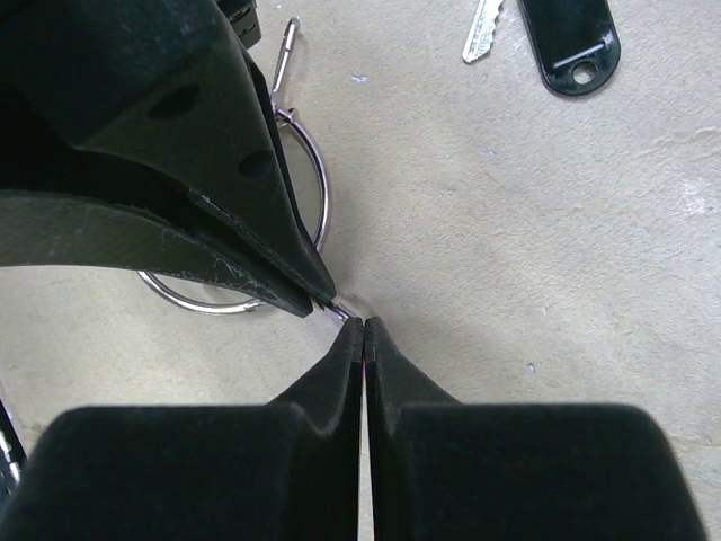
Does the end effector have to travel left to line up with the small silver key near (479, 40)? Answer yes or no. no
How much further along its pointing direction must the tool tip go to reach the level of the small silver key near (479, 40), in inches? Along the gripper's pointing direction, the small silver key near (479, 40) lies ahead of the fingertips by 2.9 in.
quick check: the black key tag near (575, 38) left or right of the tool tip The lateral correction needed for the black key tag near (575, 38) is to the right.
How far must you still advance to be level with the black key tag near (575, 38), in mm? Along the tool axis, the black key tag near (575, 38) sits beyond the tool tip by 60 mm.
